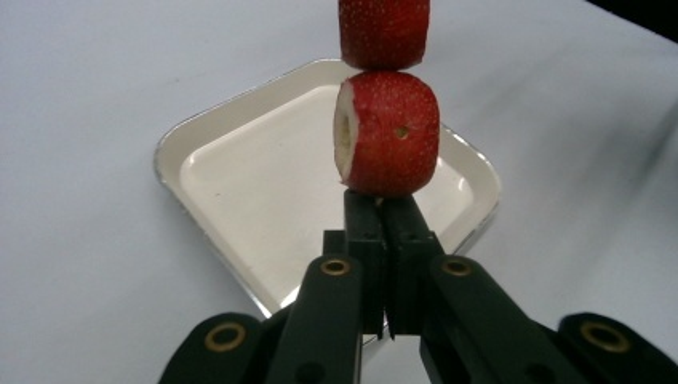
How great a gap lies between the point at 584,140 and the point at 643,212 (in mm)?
63

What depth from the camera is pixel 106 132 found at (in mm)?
203

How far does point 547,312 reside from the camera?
176mm

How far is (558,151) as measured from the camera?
245 mm

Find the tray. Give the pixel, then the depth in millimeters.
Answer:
(242, 183), 193 millimeters

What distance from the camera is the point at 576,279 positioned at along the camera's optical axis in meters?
0.189

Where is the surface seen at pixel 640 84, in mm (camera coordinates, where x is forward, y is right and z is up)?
(305, 267, 96)

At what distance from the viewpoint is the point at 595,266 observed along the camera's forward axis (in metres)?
0.195

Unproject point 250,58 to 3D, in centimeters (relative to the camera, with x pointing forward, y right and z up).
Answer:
(25.7, -6.6, 10.0)

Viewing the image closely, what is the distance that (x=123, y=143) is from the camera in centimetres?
20.0

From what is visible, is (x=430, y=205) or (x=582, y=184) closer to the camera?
(x=430, y=205)

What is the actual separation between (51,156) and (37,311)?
88 mm

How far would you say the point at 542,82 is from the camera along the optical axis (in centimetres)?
29.0

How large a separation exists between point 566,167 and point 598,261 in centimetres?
7.0

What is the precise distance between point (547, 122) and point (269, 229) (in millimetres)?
222

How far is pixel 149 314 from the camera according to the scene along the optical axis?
0.497ft

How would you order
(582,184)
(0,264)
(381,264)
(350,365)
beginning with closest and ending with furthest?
(350,365)
(381,264)
(0,264)
(582,184)

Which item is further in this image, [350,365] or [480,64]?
[480,64]
